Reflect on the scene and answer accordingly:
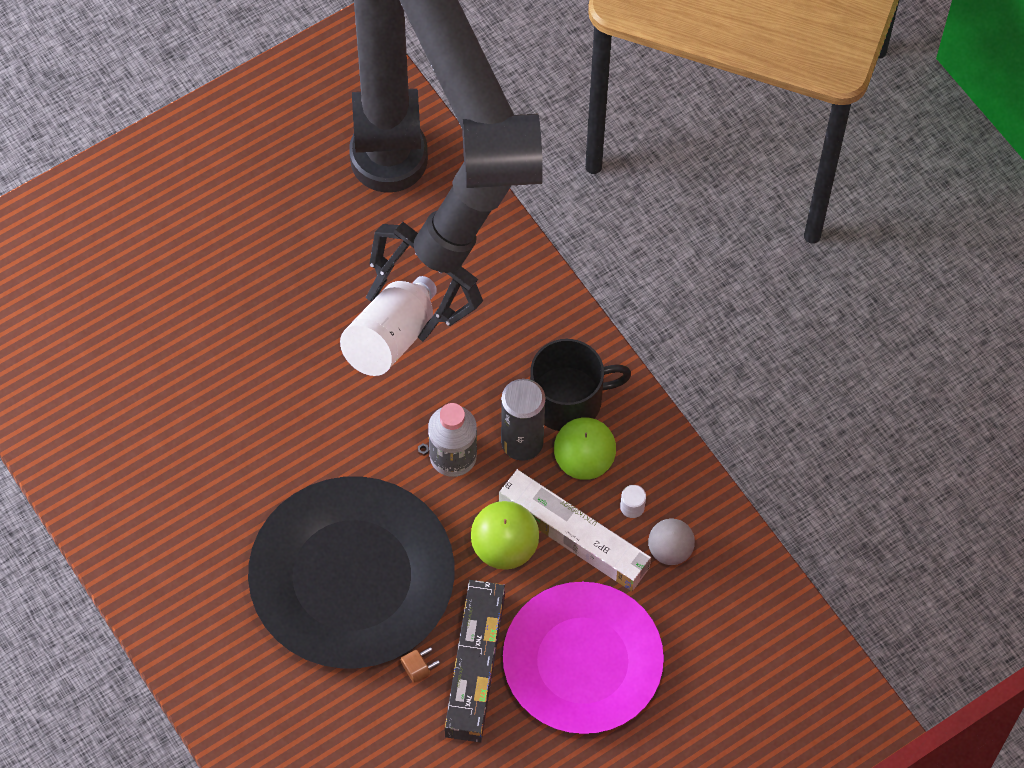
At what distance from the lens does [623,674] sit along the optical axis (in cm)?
327.9

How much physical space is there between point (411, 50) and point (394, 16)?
1.367 meters

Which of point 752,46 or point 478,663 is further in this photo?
point 752,46

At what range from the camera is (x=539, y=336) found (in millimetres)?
3481

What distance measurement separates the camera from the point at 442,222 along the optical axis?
10.141 ft

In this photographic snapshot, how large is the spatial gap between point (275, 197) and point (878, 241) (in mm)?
1279

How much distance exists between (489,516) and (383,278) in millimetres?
324

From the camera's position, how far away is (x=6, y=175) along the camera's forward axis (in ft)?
14.781

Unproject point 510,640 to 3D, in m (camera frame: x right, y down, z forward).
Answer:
(-0.002, 0.309, 3.284)

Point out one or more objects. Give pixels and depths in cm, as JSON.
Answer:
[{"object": "ball", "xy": [671, 541], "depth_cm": 330.0}, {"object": "box", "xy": [475, 661], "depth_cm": 325.1}]

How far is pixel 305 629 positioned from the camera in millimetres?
3295

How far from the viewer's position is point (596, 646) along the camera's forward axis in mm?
3295

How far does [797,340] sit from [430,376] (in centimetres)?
108.8

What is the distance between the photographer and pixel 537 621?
330.1cm

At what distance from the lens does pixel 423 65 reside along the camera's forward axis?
4604 millimetres

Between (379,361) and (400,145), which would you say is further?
(400,145)

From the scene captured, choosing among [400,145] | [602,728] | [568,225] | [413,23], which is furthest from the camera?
[568,225]

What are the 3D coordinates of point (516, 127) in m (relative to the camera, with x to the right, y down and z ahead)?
(0.005, -0.282, 2.995)
